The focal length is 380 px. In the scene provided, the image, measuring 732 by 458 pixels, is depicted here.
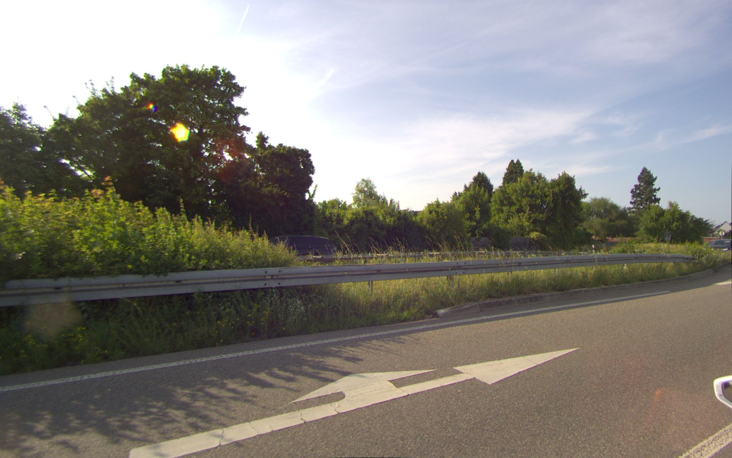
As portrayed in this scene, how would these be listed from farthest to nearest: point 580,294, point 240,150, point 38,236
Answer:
point 240,150, point 580,294, point 38,236

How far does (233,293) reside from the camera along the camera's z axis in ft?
18.7

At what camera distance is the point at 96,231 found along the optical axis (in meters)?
5.25

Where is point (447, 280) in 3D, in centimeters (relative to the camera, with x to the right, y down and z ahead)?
(160, 95, 764)

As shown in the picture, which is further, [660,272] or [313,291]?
[660,272]

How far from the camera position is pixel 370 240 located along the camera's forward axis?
94.9ft

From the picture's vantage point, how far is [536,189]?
142ft

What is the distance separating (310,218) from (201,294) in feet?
71.1

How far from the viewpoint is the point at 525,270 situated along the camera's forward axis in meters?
8.78

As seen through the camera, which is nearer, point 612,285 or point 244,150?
point 612,285

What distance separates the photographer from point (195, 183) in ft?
71.1

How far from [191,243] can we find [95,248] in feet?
4.03

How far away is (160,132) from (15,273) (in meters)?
17.8

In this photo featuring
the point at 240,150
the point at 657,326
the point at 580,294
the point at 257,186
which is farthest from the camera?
the point at 257,186

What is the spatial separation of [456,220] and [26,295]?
31.8 meters

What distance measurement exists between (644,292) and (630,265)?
8.79 ft

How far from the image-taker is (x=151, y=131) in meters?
24.1

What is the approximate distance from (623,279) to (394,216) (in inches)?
830

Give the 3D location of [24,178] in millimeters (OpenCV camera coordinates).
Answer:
(-17129, -2567, 18658)

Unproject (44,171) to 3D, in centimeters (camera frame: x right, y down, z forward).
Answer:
(-1645, -292, 1907)

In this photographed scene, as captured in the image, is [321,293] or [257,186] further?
[257,186]

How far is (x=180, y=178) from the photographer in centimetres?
2091

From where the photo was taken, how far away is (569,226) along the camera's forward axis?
4301 cm
